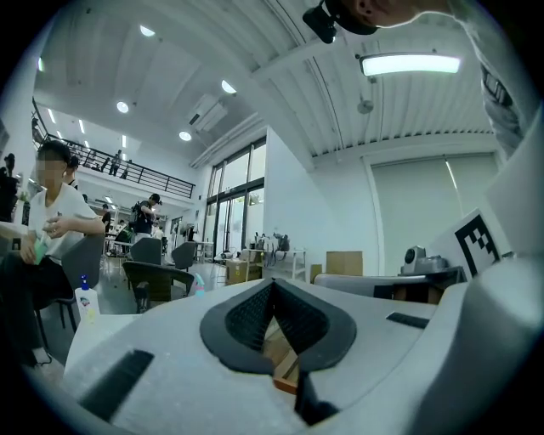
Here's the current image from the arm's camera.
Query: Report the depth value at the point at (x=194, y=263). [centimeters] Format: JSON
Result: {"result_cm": 382}
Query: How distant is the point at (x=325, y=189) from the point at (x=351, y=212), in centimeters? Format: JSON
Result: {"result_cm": 66}
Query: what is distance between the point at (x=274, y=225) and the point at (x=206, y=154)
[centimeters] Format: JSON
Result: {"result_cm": 469}
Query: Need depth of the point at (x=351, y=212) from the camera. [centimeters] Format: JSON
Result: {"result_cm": 202}
